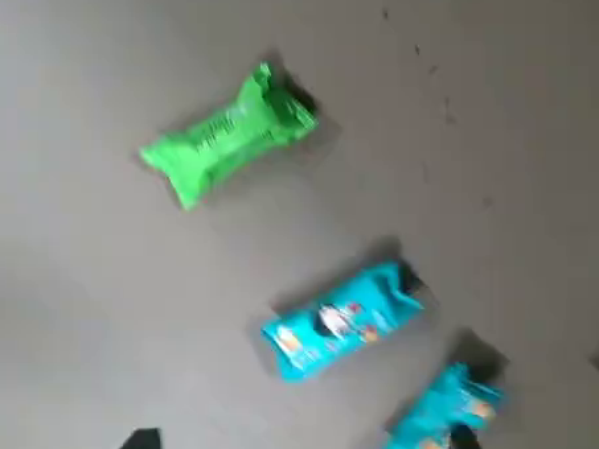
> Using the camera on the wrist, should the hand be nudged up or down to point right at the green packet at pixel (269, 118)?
up
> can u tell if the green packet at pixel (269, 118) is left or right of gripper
left
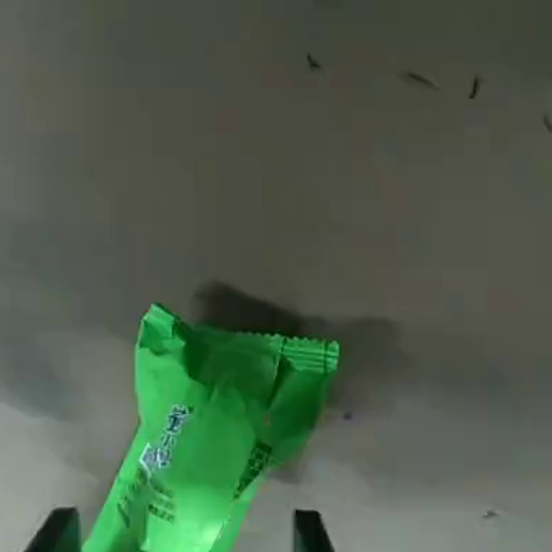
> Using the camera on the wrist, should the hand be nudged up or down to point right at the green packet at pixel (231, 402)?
up
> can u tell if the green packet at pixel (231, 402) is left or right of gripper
right
